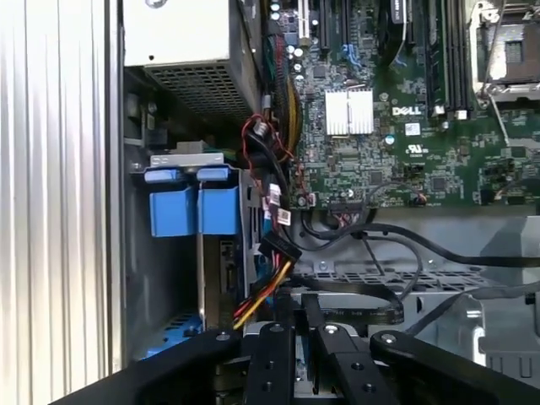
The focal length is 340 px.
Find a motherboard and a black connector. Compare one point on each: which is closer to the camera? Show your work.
Motherboard: pixel (418, 90), depth ≈ 32.2 cm
Black connector: pixel (272, 244), depth ≈ 18.6 cm
Compare the depths: 18.6 < 32.2
Closer: black connector
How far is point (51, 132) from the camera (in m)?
0.189
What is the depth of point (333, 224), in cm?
33.0
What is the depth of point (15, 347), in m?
0.189
